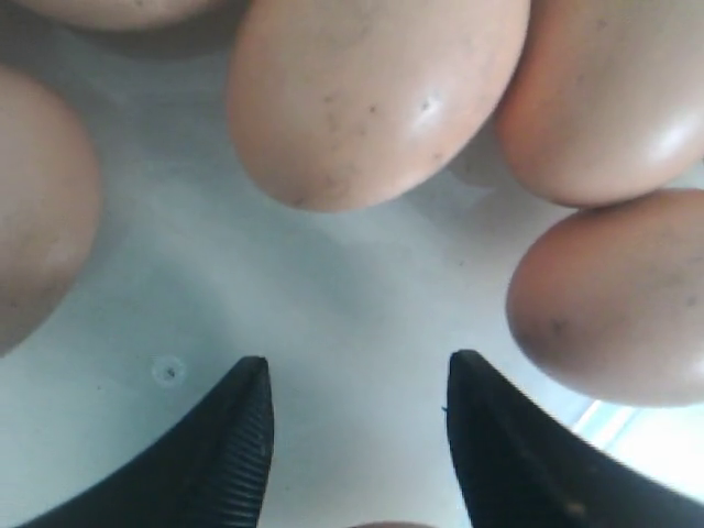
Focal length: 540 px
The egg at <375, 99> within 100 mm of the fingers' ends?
yes
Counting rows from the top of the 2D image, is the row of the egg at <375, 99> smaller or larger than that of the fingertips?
smaller
